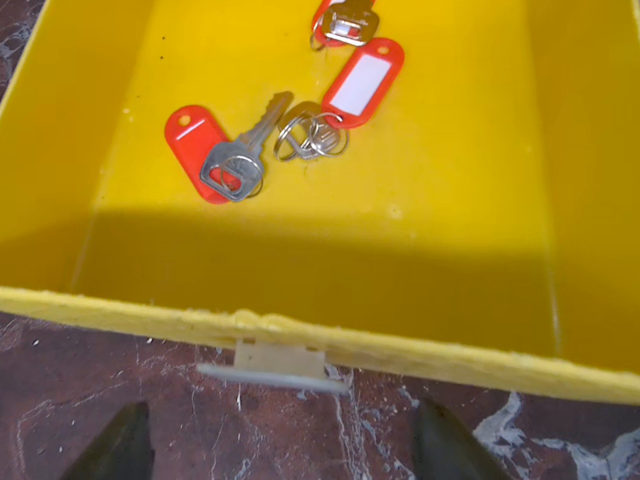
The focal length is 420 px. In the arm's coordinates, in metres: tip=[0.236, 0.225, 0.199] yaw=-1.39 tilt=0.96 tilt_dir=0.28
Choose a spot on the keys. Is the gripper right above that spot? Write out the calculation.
Keys: pixel (215, 158)
Spot straight below the gripper: (328, 421)
Error right in the image ≈ -0.036 m
Error up in the image ≈ 0.089 m
Image right, in the arm's axes = (cos(yaw), sin(yaw)) = (cos(-1.39), sin(-1.39)) = (0.180, -0.984)
Image up, in the arm's axes = (-sin(yaw), cos(yaw)) = (0.984, 0.180)
Move = error right · image right + error up · image up = -0.036 · (0.180, -0.984) + 0.089 · (0.984, 0.180) = (0.081, 0.051) m
New position = tip + move = (0.236, 0.225) + (0.081, 0.051) = (0.317, 0.276) m
Distance to move = √(0.081² + 0.051²) = 0.096 m
Lined up (within 0.02 m)? 0.096 ≥ 0.02, so no
